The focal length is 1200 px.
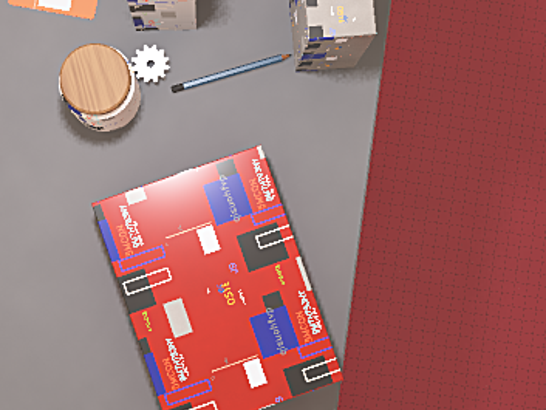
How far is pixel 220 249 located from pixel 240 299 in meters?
0.050

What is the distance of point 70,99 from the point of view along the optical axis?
1062 mm

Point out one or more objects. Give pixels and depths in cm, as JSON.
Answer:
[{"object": "box", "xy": [331, 3], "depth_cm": 102.9}, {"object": "jar", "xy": [99, 87], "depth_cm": 106.4}]

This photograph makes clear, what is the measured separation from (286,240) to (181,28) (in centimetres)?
23.7

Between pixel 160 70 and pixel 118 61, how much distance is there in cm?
10.1

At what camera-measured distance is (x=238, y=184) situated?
112.5 cm

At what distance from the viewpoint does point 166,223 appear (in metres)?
1.119

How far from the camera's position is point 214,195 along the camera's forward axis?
1.123 metres

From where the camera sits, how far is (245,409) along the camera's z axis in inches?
43.80

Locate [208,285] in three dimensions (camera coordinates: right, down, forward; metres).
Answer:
(-0.060, 0.075, 1.118)

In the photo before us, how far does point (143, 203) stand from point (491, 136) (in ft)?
3.819

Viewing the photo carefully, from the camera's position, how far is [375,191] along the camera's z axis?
7.030 feet

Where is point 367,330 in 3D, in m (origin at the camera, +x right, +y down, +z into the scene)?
(0.166, 0.220, 2.127)

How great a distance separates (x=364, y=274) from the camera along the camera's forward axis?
2133 millimetres

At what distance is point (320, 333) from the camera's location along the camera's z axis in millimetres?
1120

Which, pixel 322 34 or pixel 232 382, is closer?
pixel 322 34
